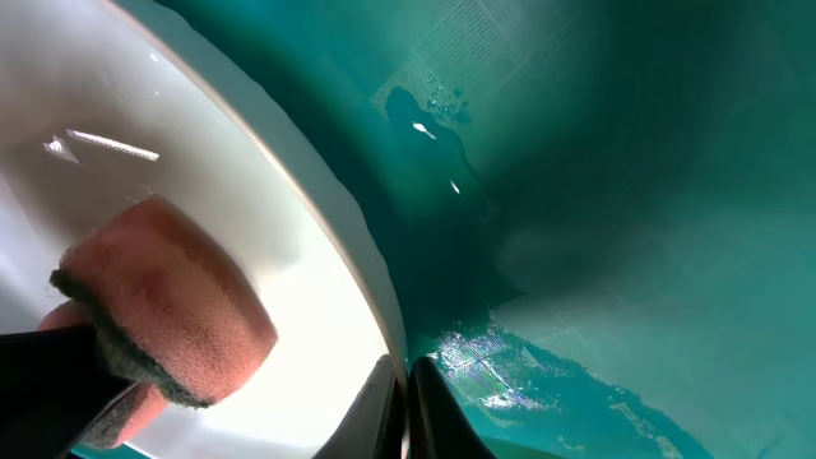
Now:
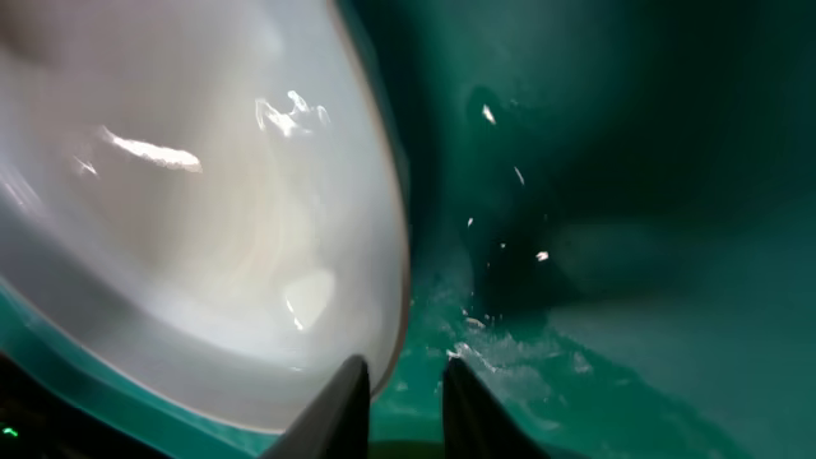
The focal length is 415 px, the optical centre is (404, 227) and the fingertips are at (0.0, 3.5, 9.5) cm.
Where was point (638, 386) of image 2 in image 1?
[583, 379]
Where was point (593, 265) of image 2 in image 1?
[524, 261]
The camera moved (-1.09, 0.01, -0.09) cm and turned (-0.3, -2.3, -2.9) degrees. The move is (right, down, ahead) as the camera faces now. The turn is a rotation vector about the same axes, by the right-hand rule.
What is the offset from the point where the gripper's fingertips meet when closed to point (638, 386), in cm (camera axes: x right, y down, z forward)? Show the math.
Same point in image 1: (583, 379)
Lens distortion: small
Corrected for the turn = (583, 379) rotated by (0.3, 2.3, 2.9) degrees = (595, 389)
Shift in x = 595 - 638 = -43 px
Pixels from centre = 595 - 404 = 191 px
Depth = (focal length * move right - pixels from centre * move ahead) / shift = (415 * (-1.09) - 191 * (-0.09)) / (-43) = (-452.35 - (-17.19)) / (-43) = -435.16 / (-43) = 10.1 cm
Right of the camera = (x - centre x) * depth / focal length = (638 - 404) * 10.1 / 415 = 5.7 cm
Down from the camera = (y - centre y) * depth / focal length = (386 - 227) * 10.1 / 415 = 3.9 cm
Offset = (right, down, depth) - fingertips = (5.7, 3.9, 10.1) - (0.0, 3.5, 9.5) = (5.7, 0.4, 0.6) cm
Between the fingers? no
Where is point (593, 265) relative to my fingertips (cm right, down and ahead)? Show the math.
Same point in image 1: (524, 261)
Lens distortion: small
Corrected for the turn = (524, 261) rotated by (0.3, 2.3, 2.9) degrees = (540, 266)
Shift in x = 540 - 593 = -53 px
Pixels from centre = 540 - 404 = 136 px
Depth = (focal length * move right - pixels from centre * move ahead) / shift = (415 * (-1.09) - 136 * (-0.09)) / (-53) = (-452.35 - (-12.24)) / (-53) = -440.11 / (-53) = 8.3 cm
Right of the camera = (x - centre x) * depth / focal length = (593 - 404) * 8.3 / 415 = 3.8 cm
Down from the camera = (y - centre y) * depth / focal length = (265 - 227) * 8.3 / 415 = 0.8 cm
Offset = (right, down, depth) - fingertips = (3.8, 0.8, 8.3) - (0.0, 3.5, 9.5) = (3.8, -2.7, -1.2) cm
Between the fingers? no
